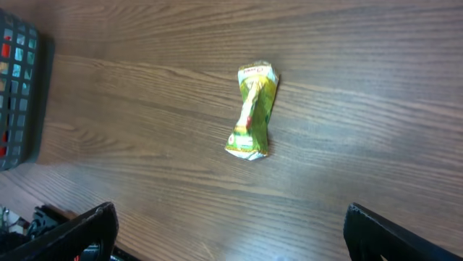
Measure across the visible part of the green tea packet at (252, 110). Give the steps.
Physical span ≈ 13.7 cm
Edges: (245, 158), (261, 61)
Apparent span = √((261 − 245)² + (158 − 61)²) = 98 px
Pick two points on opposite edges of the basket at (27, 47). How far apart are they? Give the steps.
Physical span ≈ 32.4 cm
Edges: (27, 22), (27, 161)
Apparent span = 161 − 22 = 139 px
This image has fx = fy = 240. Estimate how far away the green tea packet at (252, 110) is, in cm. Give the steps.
Distance from the camera = focal length × physical span ÷ apparent span = 240 × 13.7 ÷ 98 = 33.6 cm
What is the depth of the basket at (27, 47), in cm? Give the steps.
Distance from the camera = focal length × physical span ÷ apparent span = 240 × 32.4 ÷ 139 = 55.9 cm
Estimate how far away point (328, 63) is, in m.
0.34
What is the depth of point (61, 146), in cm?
55.3
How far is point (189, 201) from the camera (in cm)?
40.7
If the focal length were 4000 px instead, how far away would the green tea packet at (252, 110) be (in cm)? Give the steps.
Distance from the camera = focal length × physical span ÷ apparent span = 4000 × 13.7 ÷ 98 = 559.2 cm
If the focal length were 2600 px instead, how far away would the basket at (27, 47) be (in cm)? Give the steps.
Distance from the camera = focal length × physical span ÷ apparent span = 2600 × 32.4 ÷ 139 = 606.0 cm
